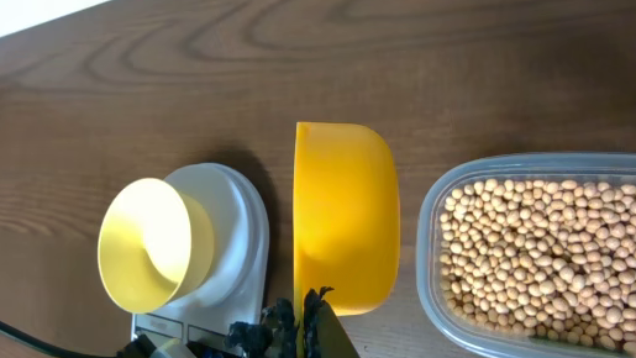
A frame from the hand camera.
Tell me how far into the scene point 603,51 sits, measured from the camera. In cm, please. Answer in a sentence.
The distance from the camera to point 603,51 is 30.7 centimeters.
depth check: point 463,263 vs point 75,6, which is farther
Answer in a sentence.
Of point 463,263 and point 75,6, the more distant from the viewpoint is point 75,6.
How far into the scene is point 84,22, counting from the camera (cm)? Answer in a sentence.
The estimated depth of point 84,22 from the camera is 59.0 centimeters.
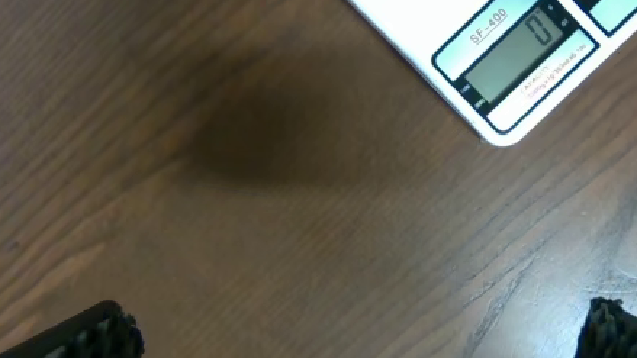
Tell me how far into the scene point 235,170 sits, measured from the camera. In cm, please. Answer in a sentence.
The distance from the camera to point 235,170 is 27.7 centimeters.
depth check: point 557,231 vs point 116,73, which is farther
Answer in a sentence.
Of point 557,231 and point 116,73, the more distant from the viewpoint is point 116,73.
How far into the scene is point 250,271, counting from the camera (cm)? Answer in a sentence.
The estimated depth of point 250,271 from the camera is 27.4 centimeters.
